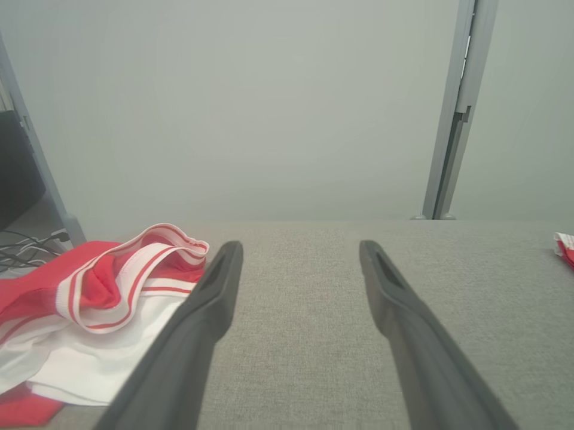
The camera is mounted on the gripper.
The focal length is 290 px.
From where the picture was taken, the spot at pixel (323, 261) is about 13.1 inches away.
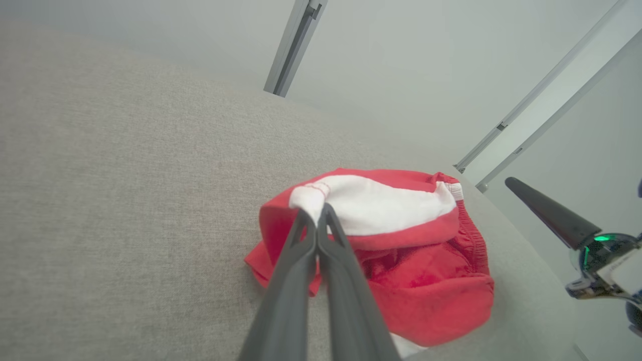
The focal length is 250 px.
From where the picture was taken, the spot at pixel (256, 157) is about 9.1 inches away.
